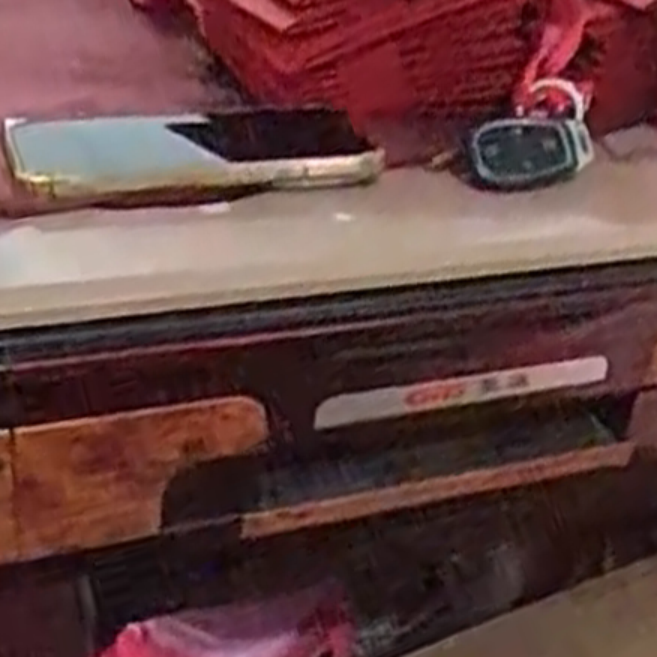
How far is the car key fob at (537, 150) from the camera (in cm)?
55.8
